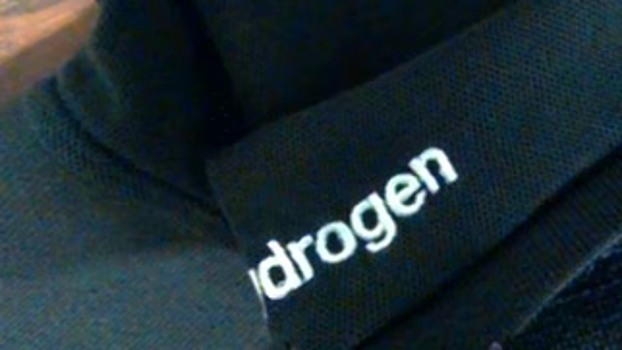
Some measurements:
Camera-to-point at (563, 115) range, in meters?
0.095 m
Distance of the point at (116, 55) from the lens, in meters?
0.105 m
what depth is the point at (398, 93) at
Measure in meters.
0.100 m
